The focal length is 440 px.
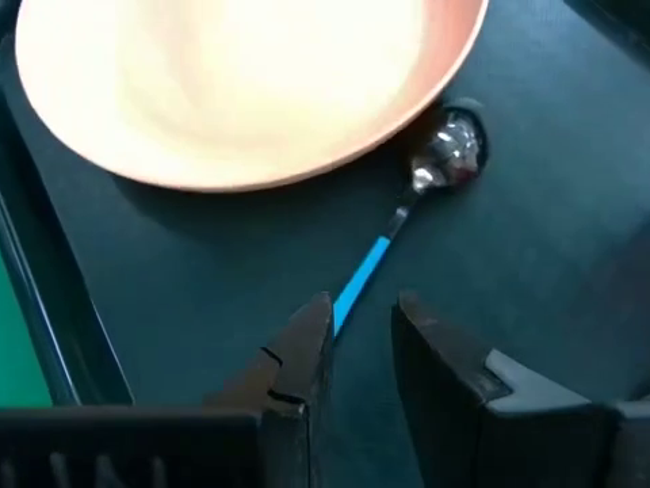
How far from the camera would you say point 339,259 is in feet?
0.652

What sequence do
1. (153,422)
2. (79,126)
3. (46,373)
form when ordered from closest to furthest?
1. (153,422)
2. (46,373)
3. (79,126)

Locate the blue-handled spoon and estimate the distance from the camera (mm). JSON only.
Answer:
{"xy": [363, 275], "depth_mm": 193}

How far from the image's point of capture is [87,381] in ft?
0.595

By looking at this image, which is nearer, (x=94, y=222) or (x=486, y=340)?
(x=486, y=340)

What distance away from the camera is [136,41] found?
237mm

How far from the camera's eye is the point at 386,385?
7.08 inches

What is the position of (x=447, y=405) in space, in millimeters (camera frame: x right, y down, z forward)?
(20, 26, 71)

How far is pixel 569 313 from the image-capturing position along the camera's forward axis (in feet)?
0.596

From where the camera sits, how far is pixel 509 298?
18.6 cm

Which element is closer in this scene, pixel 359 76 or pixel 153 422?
pixel 153 422

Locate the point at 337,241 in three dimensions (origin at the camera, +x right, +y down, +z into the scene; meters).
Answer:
(0.006, -0.001, 0.201)

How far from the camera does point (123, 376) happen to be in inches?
7.58

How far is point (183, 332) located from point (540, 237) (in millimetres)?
163

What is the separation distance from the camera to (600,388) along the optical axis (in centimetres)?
17.1

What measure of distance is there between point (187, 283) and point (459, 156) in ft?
0.452

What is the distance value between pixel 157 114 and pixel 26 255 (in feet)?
0.293
